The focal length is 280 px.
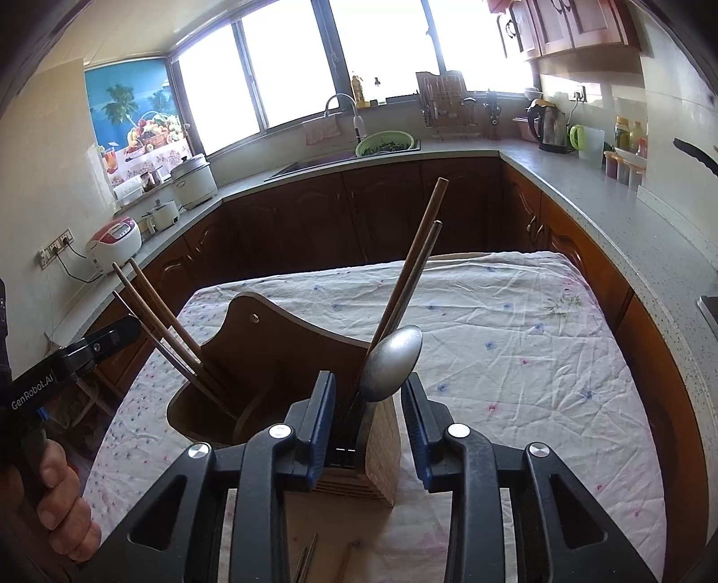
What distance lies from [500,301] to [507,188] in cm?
86.5

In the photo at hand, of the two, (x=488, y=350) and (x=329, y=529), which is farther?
(x=488, y=350)

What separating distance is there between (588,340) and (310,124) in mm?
1827

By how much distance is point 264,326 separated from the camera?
0.156 metres

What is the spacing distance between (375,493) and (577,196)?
0.711 metres

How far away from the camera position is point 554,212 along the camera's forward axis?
56.2 centimetres

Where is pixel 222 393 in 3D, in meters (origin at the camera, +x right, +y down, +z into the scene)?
(-0.109, 0.065, 0.186)

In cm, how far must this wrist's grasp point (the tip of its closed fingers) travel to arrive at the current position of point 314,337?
4.3

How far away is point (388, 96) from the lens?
1385mm

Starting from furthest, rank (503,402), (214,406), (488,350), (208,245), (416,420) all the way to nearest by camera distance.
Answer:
(208,245)
(488,350)
(503,402)
(214,406)
(416,420)

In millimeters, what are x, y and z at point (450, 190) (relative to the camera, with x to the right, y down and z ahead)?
(385, -525, 1117)

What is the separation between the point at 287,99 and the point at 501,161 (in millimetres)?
1565

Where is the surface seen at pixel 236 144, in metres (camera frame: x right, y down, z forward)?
(-1.011, -1.296, 1.733)

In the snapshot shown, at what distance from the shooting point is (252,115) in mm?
1614

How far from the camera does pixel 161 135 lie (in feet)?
4.532

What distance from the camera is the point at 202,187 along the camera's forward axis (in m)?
1.369

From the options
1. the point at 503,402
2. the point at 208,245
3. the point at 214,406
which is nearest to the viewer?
the point at 214,406

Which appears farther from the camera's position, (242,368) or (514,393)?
(514,393)

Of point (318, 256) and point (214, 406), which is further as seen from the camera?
point (318, 256)

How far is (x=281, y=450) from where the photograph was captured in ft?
0.233

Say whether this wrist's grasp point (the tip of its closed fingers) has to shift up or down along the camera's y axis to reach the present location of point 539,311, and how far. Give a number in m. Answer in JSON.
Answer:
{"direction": "up", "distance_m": 0.031}

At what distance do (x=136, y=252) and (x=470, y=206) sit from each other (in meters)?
1.615

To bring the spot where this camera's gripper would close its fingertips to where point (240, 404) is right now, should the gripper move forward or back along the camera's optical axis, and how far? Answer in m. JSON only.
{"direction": "forward", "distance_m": 0.063}

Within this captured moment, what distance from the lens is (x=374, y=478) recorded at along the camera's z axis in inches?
5.12

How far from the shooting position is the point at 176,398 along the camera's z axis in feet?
0.520

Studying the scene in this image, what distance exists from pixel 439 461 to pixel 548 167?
0.983 m

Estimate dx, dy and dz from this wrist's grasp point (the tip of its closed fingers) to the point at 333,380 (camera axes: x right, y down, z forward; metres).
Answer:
(-0.014, -0.006, -0.018)
